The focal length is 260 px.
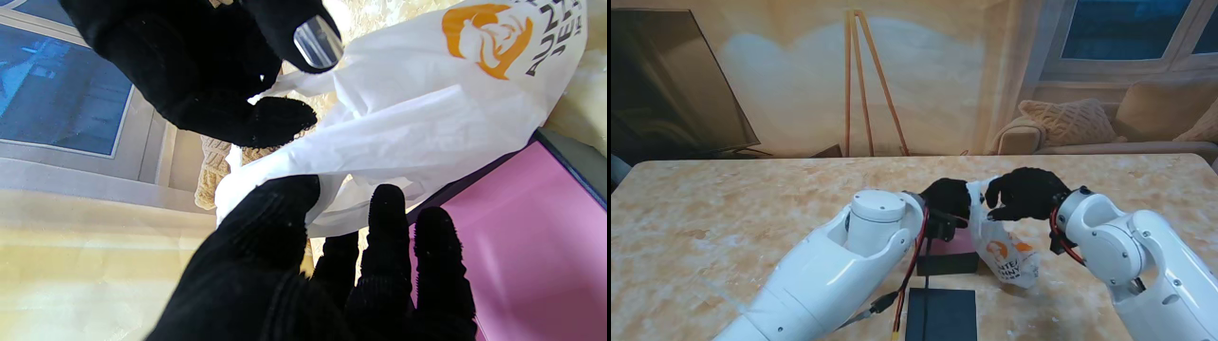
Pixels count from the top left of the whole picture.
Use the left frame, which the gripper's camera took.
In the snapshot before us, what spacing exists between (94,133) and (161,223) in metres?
0.161

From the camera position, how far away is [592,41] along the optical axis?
0.526ft

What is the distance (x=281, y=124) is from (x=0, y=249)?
0.353m

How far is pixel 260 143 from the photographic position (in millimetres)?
115

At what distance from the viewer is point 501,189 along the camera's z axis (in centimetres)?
18.2

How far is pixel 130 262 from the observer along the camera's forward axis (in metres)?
0.315

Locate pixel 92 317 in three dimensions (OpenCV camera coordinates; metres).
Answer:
(-0.230, 0.157, 0.281)

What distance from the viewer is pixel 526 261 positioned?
0.589ft

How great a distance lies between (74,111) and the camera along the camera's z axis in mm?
367

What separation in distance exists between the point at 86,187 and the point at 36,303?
0.437ft

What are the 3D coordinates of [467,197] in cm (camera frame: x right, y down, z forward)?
(12.1, 1.7, 18.7)

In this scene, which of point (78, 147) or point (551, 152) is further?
point (78, 147)

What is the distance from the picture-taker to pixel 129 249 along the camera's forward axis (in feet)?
1.048

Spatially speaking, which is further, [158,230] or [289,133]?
[158,230]

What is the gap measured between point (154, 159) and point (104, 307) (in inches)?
7.93

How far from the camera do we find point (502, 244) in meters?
0.194

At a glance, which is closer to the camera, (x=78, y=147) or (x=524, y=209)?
(x=524, y=209)
